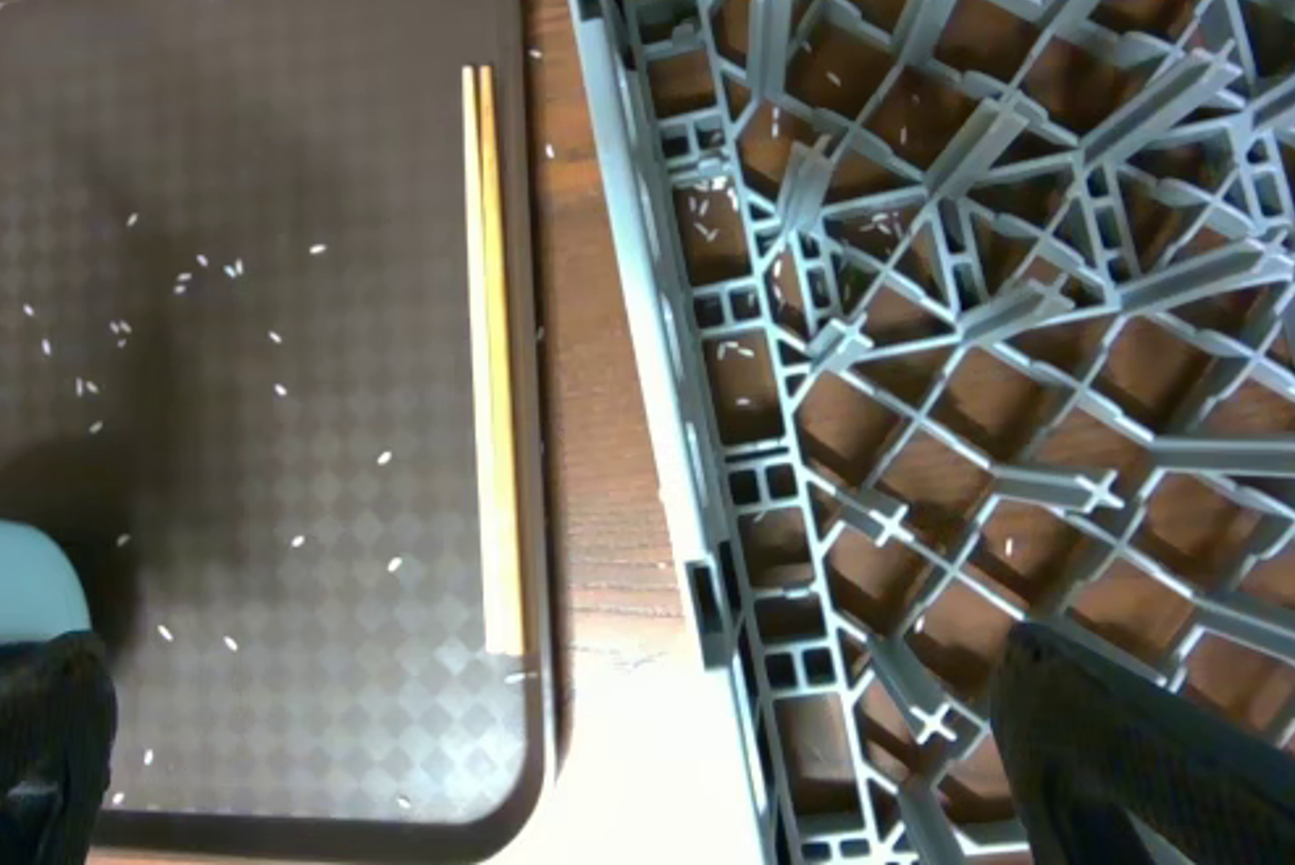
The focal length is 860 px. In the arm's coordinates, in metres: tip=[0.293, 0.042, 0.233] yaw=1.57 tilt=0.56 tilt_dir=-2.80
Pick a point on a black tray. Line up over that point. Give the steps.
Black tray: at (161, 124)
Going straight down, the gripper lands at: (668, 563)
Offset right in the picture ~ -0.237 m
Offset up in the picture ~ 0.181 m
Picture right, in the arm's axes = (cos(yaw), sin(yaw)) = (cos(1.57), sin(1.57)) = (0.001, 1.000)
Picture up, in the arm's axes = (-sin(yaw), cos(yaw)) = (-1.000, 0.001)
Move = offset right * picture right + offset up * picture up = -0.237 * (0.001, 1.000) + 0.181 * (-1.000, 0.001) = (-0.181, -0.237) m
New position = tip + move = (0.293, 0.042) + (-0.181, -0.237) = (0.112, -0.195) m
Length of the move = sqrt((-0.181)**2 + (-0.237)**2) = 0.298 m
Lined up before moving (within 0.02 m)? 0.298 >= 0.02, so no
